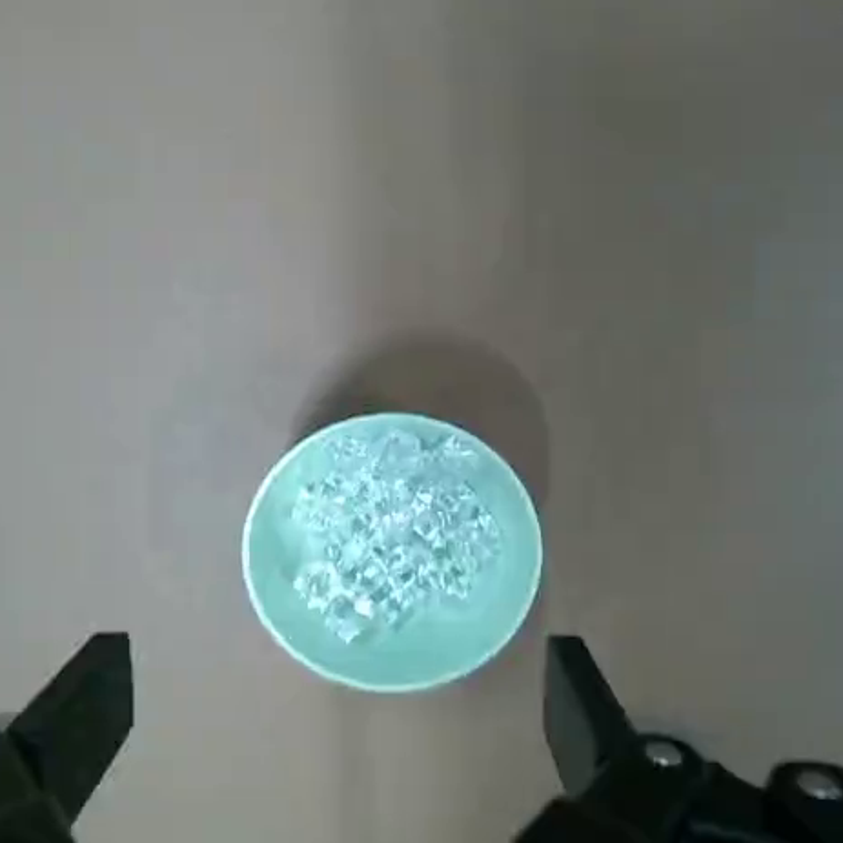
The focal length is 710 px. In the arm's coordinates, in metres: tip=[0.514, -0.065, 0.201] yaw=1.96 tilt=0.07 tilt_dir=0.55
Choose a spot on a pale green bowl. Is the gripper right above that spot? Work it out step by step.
Pale green bowl: at (446, 641)
Going straight down, the gripper lands at: (364, 446)
Error right in the picture ≈ 0.039 m
Error up in the picture ≈ -0.096 m
Picture right, in the arm's axes = (cos(yaw), sin(yaw)) = (cos(1.96), sin(1.96)) = (-0.379, 0.925)
Picture up, in the arm's axes = (-sin(yaw), cos(yaw)) = (-0.925, -0.379)
Move = error right × picture right + error up × picture up = 0.039 × (-0.379, 0.925) + (-0.096) × (-0.925, -0.379) = (0.074, 0.072) m
Target = tip + move = (0.514, -0.065) + (0.074, 0.072) = (0.588, 0.007) m
Distance to move = √(0.074² + 0.072²) = 0.103 m
Lined up (within 0.02 m)? 0.103 ≥ 0.02, so no
